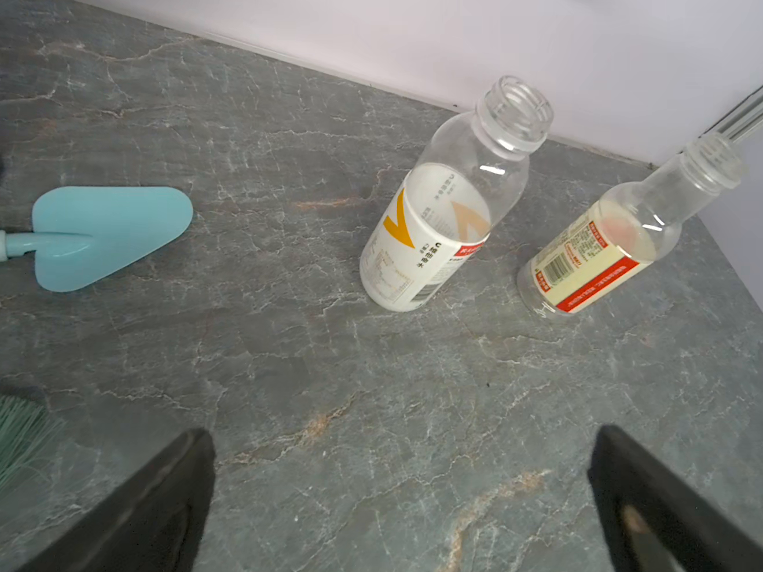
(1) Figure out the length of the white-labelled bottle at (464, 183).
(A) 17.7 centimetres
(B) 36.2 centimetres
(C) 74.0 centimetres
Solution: (A)
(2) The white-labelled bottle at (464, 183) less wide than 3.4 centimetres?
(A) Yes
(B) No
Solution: (B)
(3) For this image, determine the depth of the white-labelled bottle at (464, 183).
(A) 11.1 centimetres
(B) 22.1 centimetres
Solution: (B)
